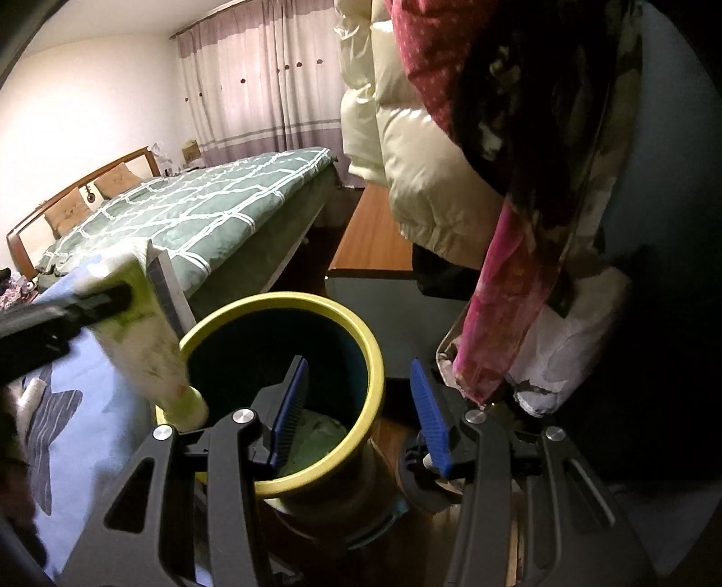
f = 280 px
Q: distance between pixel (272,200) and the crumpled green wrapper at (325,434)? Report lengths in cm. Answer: About 101.6cm.
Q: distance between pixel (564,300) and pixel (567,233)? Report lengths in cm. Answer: About 3.8cm.
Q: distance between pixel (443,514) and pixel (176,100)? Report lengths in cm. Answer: About 433.3cm.
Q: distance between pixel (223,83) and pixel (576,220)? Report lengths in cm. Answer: About 360.9cm.
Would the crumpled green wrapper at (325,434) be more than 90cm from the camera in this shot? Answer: no
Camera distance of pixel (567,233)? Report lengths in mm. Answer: The camera is 117mm from pixel (567,233).
